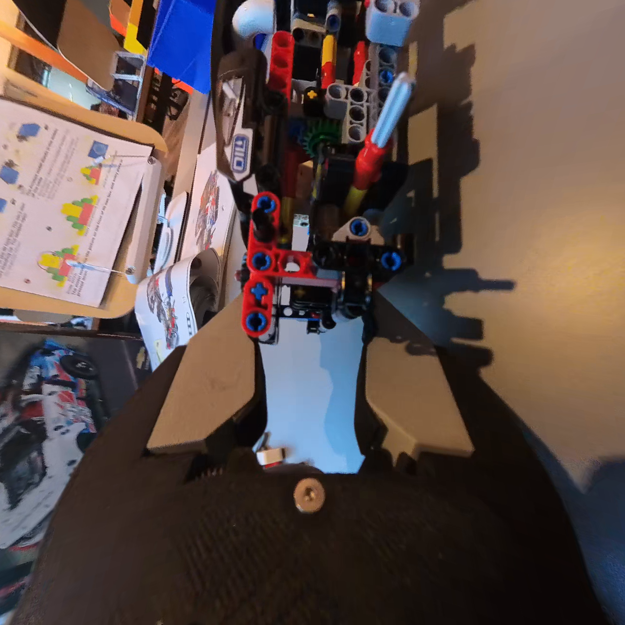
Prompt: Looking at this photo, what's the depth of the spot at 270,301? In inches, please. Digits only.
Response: 3.2

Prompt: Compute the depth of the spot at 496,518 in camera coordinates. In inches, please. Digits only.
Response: 2.0

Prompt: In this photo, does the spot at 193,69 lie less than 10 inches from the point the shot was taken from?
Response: no

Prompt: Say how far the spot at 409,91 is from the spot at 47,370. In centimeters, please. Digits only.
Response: 59.0

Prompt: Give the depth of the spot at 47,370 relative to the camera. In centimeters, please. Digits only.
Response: 41.9

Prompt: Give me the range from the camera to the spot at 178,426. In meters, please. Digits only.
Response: 0.066

